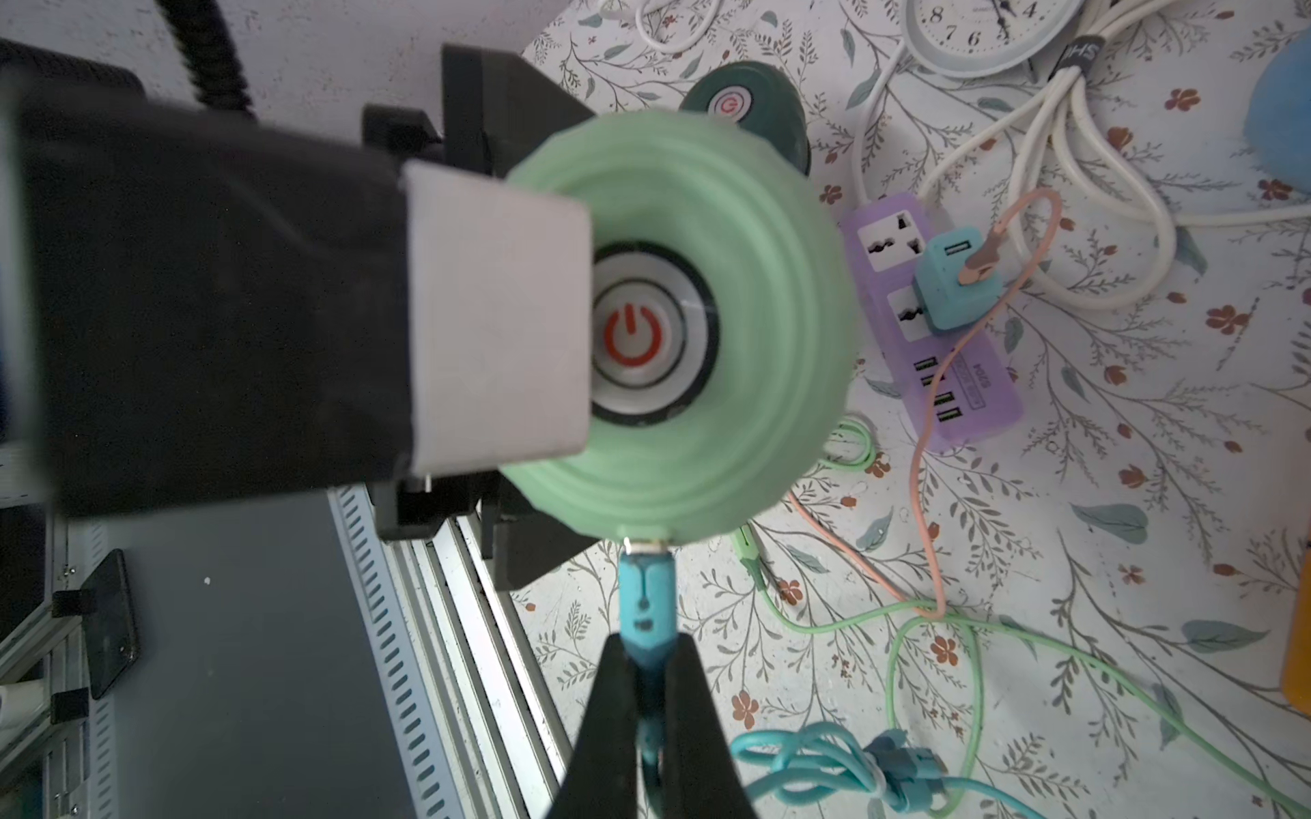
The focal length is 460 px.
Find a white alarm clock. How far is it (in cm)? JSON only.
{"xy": [967, 38], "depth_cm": 32.1}
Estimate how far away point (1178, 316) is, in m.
0.267
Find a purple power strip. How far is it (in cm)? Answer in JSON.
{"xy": [885, 228], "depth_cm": 30.8}
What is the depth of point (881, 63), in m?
0.374
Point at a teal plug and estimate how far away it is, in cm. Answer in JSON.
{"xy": [953, 302], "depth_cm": 24.3}
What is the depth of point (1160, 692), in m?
0.233
